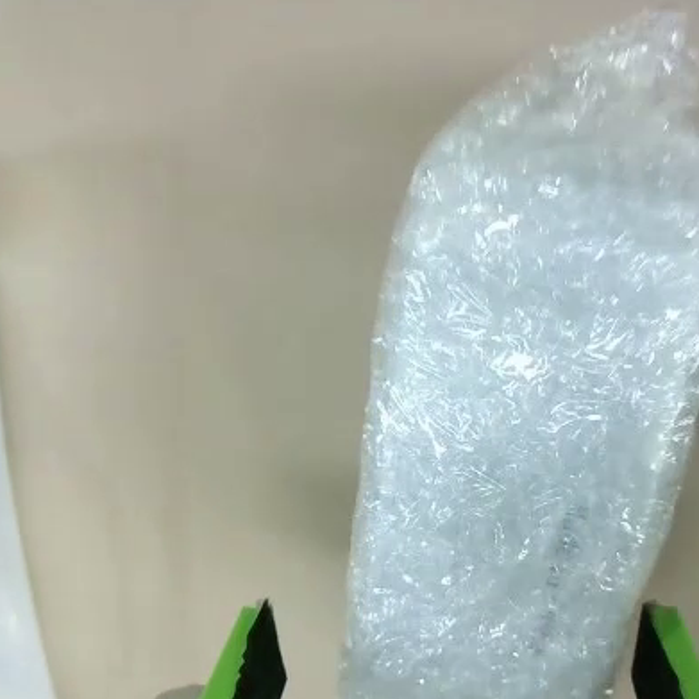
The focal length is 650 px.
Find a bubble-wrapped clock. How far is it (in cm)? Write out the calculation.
Pixel: (538, 437)
Edges: (370, 392), (686, 453)
Span in pixels = √((686 - 370)² + (453 - 392)²) = 322 px
Real span ≈ 5.2 cm
Distance = focal length · real span / span in pixels = 650 · 5.2 / 322 = 10.5 cm
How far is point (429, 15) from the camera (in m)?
0.15
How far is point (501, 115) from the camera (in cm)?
8.7
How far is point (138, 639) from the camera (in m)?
0.25
